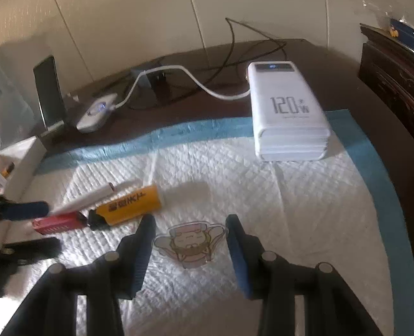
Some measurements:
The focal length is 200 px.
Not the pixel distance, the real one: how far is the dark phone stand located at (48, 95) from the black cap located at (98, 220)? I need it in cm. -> 35.9 centimetres.
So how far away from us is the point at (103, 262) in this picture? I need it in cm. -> 6.7 centimetres.
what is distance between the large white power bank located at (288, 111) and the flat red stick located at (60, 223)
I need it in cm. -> 24.7 centimetres.
